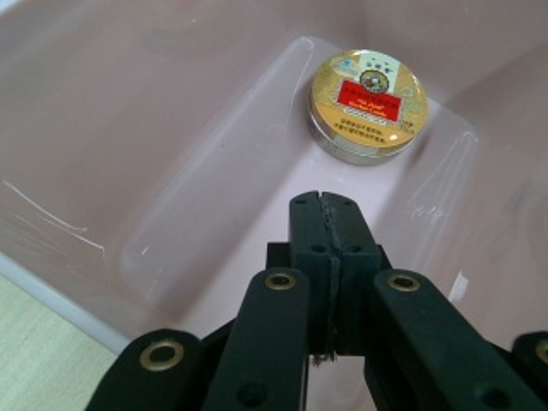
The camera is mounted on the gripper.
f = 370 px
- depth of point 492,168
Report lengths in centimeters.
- It's about 22.8 cm away.
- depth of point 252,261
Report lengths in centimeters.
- It's about 19.6 cm away.
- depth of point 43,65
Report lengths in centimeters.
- It's about 11.1 cm away.
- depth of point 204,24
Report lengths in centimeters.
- It's about 16.4 cm away.
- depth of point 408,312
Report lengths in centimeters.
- It's about 6.4 cm away.
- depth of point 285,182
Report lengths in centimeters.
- It's about 21.5 cm away.
